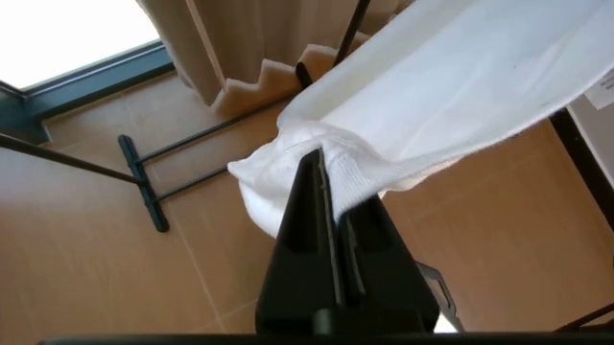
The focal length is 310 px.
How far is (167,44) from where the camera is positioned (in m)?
0.867

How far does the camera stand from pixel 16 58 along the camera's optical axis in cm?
106.2

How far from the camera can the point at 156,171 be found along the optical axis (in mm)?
1235

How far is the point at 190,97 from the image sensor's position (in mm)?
1297

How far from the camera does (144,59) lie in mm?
1253

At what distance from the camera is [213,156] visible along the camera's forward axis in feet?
4.142

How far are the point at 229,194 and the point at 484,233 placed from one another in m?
1.057

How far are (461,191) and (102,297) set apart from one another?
146.4 cm

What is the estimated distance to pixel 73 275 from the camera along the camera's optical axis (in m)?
1.146

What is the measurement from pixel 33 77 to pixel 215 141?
2.277 ft

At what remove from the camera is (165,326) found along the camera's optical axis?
44.55 inches

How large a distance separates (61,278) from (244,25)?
3.632 ft

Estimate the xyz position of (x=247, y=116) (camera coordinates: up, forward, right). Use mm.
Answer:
(231, 1297, -228)

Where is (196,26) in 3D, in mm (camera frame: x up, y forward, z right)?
(412, 884, -302)

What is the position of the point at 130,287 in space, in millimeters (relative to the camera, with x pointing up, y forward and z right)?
(-424, 1153, -636)

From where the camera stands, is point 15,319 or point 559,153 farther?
point 559,153

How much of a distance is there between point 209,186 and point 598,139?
1579 millimetres

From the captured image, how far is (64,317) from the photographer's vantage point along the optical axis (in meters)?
1.117

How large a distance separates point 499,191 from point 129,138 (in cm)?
153.7
